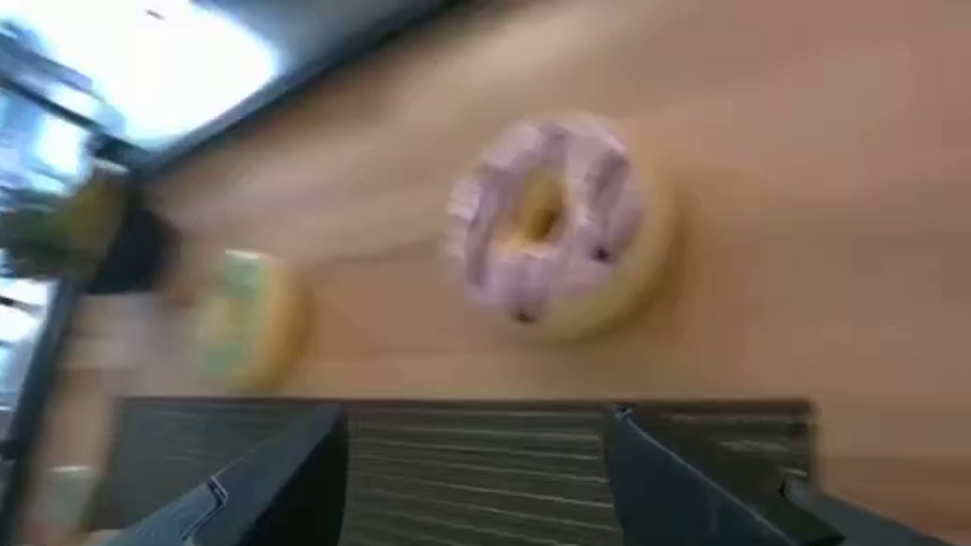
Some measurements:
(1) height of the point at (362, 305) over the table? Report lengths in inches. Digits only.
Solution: 0.0
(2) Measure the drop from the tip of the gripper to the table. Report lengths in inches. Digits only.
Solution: 4.0
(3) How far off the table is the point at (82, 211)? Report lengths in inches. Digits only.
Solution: 2.7
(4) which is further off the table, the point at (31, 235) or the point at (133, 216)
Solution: point at (31, 235)
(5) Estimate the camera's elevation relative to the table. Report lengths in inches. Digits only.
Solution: 7.4
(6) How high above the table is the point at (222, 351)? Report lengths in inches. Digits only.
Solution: 0.9
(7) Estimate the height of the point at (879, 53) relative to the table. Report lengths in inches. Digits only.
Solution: 0.0
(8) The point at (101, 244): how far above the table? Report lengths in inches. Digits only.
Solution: 2.1
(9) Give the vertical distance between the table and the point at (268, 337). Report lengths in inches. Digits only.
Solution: 0.7
